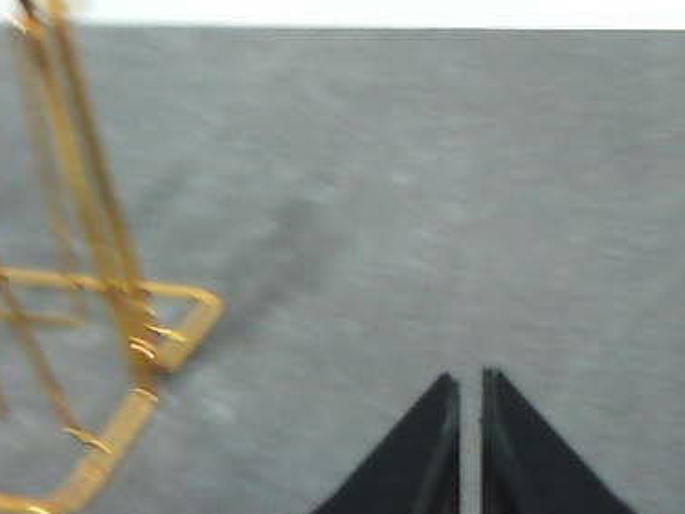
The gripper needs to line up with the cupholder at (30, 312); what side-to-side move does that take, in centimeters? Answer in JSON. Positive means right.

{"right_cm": -20.2}

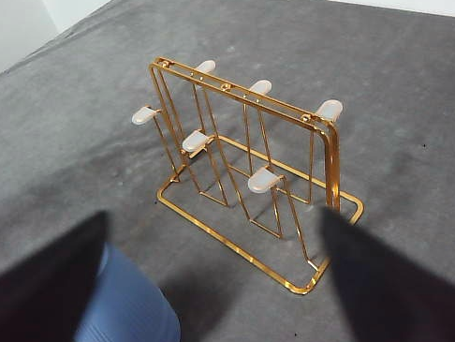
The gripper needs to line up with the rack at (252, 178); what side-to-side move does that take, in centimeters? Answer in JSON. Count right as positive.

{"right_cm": 3.2}

